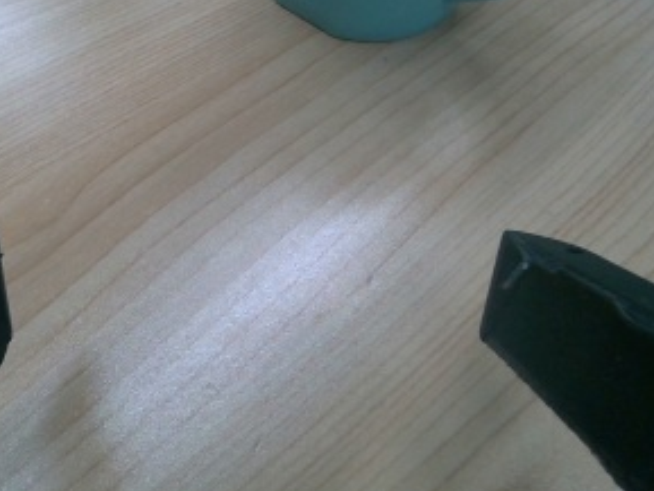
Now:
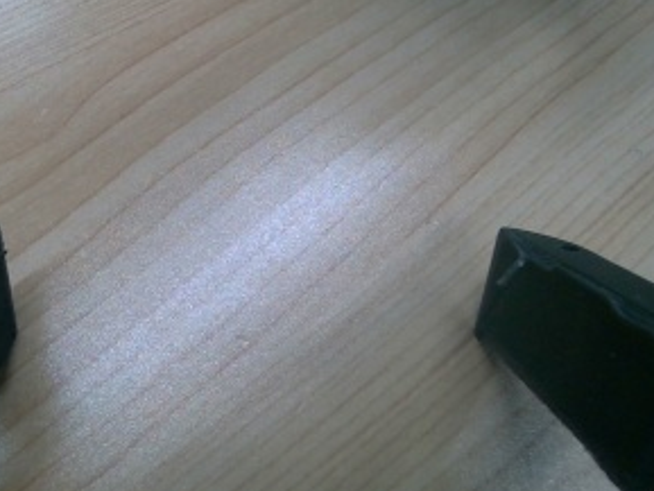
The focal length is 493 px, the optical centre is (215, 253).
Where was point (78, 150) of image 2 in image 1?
[75, 232]
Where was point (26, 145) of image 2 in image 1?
[32, 230]
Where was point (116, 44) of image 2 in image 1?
[106, 140]
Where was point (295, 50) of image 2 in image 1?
[256, 138]
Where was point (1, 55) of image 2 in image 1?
[12, 154]
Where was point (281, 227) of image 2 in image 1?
[244, 291]
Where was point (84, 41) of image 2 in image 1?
[80, 140]
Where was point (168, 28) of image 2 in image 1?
[150, 124]
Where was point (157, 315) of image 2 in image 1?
[140, 370]
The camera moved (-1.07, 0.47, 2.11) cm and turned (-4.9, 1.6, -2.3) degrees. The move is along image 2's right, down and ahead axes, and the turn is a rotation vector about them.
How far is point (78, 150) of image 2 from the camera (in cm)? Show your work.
Same point in image 1: (75, 232)
Lens distortion: small
Without the rotation = (75, 232) rotated by (4.9, -1.6, 2.3) degrees = (61, 183)
Parallax in y = 183 − 150 = 33 px
Pixels from centre = 183 − 253 = -70 px
Depth = (focal length × move down − pixels from centre × move ahead) / parallax = (493 × 0.47 − (-70) × 2.11) / 33 = (231.71 − (-147.7)) / 33 = 379.41 / 33 = 11.5 cm
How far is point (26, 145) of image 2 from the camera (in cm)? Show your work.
Same point in image 1: (32, 230)
Lens distortion: small
Without the rotation = (32, 230) rotated by (4.9, -1.6, 2.3) degrees = (16, 179)
Parallax in y = 179 − 145 = 34 px
Pixels from centre = 179 − 253 = -74 px
Depth = (focal length × move down − pixels from centre × move ahead) / parallax = (493 × 0.47 − (-74) × 2.11) / 34 = (231.71 − (-156.14)) / 34 = 387.85 / 34 = 11.4 cm
